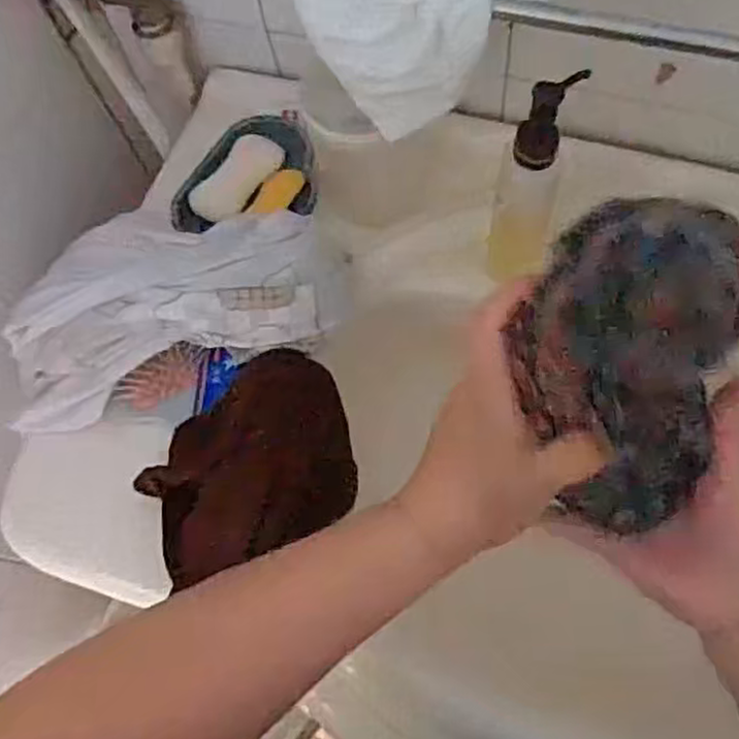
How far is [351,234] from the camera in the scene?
0.544 m

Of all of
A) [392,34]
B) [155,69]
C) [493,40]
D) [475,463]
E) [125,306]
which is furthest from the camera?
[155,69]

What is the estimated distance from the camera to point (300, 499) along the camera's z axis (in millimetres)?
504

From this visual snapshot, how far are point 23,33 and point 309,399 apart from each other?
0.335 m

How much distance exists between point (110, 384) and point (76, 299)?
0.204 feet

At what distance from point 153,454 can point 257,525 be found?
0.416ft

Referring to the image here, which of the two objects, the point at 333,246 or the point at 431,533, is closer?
the point at 431,533

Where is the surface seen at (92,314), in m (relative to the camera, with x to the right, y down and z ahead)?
(-0.180, -0.037, 0.490)

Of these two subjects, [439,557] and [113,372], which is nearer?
[439,557]

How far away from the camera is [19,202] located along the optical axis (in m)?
0.568

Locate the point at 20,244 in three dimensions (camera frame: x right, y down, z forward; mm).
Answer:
(-268, -97, 577)

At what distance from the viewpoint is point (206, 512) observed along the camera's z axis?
1.587 ft

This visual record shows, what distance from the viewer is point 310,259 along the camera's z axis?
1.648ft

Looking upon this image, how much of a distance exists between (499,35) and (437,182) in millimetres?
129

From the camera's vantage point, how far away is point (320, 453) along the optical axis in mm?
515

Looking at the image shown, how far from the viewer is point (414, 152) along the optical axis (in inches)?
23.47

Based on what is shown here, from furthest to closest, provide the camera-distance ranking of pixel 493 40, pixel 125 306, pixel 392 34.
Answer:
pixel 493 40, pixel 125 306, pixel 392 34

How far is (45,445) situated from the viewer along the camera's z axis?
0.535 meters

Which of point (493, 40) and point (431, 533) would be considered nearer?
point (431, 533)

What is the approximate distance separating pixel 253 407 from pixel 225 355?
61 millimetres

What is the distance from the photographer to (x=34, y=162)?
56.8 centimetres

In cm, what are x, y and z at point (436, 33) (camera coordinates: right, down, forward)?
(3.4, -17.4, 37.3)

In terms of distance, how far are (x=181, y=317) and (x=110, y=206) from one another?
203 mm
